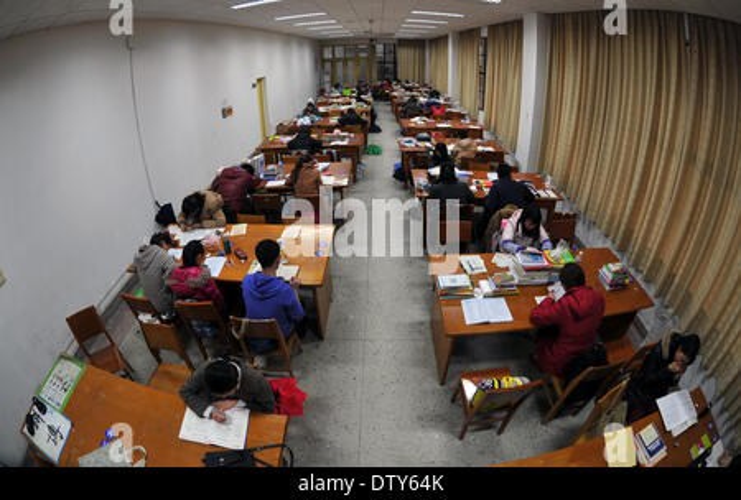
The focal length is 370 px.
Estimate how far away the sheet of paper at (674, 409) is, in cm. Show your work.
Endpoints: (670, 392), (684, 431)
Real size ≈ 25.5 cm
Size in pixels = √((684 − 670)² + (431 − 392)²) = 41 px
Distance = focal length × real size ÷ size in pixels = 370 × 25.5 ÷ 41 = 230.1 cm
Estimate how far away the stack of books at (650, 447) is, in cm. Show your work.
Endpoints: (650, 423), (650, 467)
Real size ≈ 25.7 cm
Size in pixels = 467 − 423 = 44 px
Distance = focal length × real size ÷ size in pixels = 370 × 25.7 ÷ 44 = 216.1 cm
